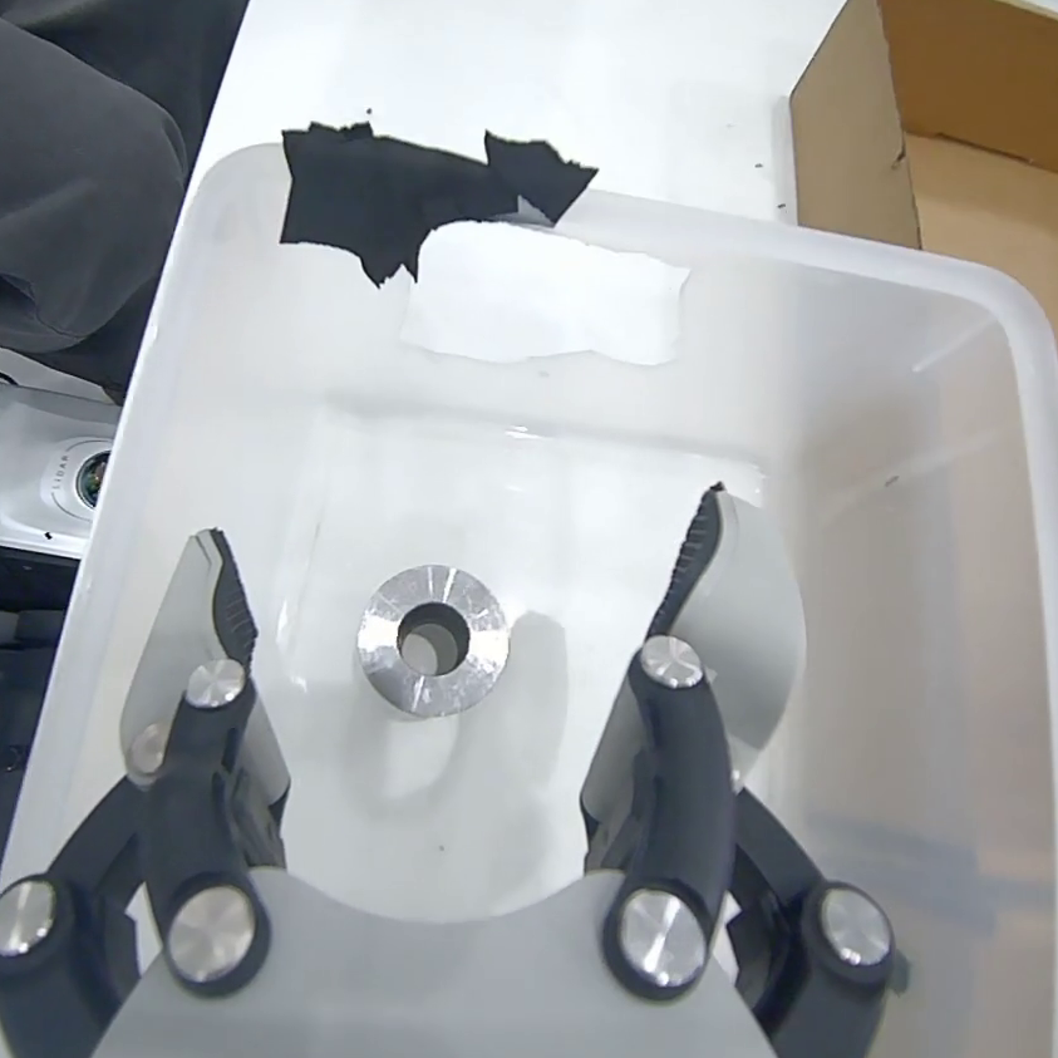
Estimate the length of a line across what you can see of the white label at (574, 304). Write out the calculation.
True span ≈ 7.1 cm
Endpoints: (416, 280), (677, 321)
Span in the image = sqrt((677 - 416)^2 + (321 - 280)^2) = 264 px
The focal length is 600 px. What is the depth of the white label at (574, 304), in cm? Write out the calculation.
Distance from the camera = focal length * true span / span in the image = 600 * 7.1 / 264 = 16.1 cm
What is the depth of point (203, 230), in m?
0.126
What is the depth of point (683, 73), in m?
0.283
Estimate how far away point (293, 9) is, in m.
0.277
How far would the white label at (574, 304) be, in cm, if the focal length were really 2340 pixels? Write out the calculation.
Distance from the camera = focal length * true span / span in the image = 2340 * 7.1 / 264 = 62.9 cm
